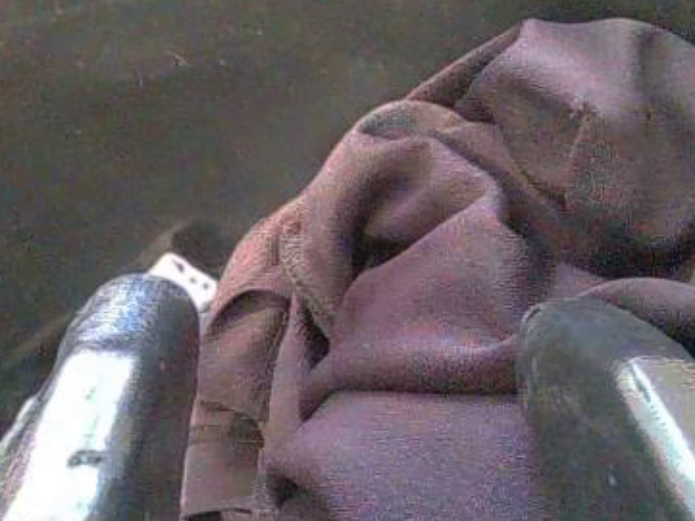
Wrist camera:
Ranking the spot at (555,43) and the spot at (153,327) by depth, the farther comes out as the spot at (555,43).
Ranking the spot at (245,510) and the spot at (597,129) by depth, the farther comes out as the spot at (245,510).
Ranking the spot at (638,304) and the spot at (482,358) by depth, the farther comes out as the spot at (482,358).
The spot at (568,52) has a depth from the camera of 13.8cm.
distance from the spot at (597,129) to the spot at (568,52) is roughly 2.0cm
